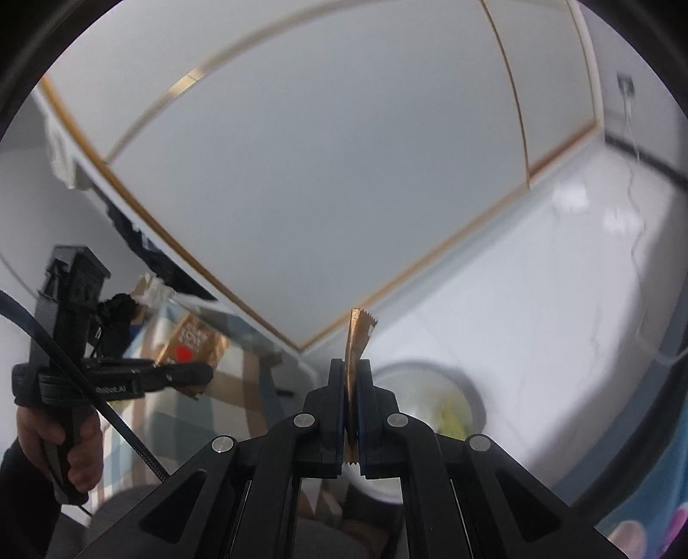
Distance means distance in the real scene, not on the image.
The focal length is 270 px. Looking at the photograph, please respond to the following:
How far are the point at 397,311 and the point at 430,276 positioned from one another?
0.12m

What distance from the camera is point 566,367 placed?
40.9cm

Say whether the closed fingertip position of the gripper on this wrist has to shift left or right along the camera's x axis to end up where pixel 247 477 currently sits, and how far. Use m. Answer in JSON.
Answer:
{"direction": "left", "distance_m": 0.032}

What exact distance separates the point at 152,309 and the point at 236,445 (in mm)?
1905

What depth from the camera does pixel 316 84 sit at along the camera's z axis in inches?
11.45

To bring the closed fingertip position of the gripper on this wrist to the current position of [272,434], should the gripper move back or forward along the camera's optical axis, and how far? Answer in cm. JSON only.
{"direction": "back", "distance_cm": 5.8}

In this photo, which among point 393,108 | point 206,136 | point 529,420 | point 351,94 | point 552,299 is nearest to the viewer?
point 206,136

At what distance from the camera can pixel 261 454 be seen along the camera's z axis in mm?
62

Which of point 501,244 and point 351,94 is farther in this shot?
point 501,244

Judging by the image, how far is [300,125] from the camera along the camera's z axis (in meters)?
0.33

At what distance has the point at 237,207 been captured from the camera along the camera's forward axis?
36.4 cm

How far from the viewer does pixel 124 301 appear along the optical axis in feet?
3.77

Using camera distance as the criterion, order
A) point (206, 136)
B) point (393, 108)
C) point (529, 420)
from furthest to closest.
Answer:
1. point (529, 420)
2. point (393, 108)
3. point (206, 136)

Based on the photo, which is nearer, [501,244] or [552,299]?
[552,299]

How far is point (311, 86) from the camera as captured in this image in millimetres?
291

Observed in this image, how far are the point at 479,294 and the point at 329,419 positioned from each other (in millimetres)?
637

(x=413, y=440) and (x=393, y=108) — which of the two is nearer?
(x=413, y=440)

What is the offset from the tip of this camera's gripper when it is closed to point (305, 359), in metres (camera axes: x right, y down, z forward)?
(-0.111, 0.113, 0.501)

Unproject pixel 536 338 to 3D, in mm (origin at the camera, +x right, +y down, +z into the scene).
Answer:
(416, 91, 484)

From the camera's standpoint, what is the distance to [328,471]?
66 mm

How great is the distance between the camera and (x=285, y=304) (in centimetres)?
51.8

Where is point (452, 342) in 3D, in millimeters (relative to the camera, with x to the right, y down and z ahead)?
(239, 103, 588)

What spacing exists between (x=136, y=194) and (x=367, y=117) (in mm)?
377

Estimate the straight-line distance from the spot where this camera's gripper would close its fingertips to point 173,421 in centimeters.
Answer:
28.5

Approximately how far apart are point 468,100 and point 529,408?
0.63 metres

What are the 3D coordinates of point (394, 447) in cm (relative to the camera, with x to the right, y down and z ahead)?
(1.3, 4.6, 7.1)

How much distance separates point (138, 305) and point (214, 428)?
149.7 centimetres
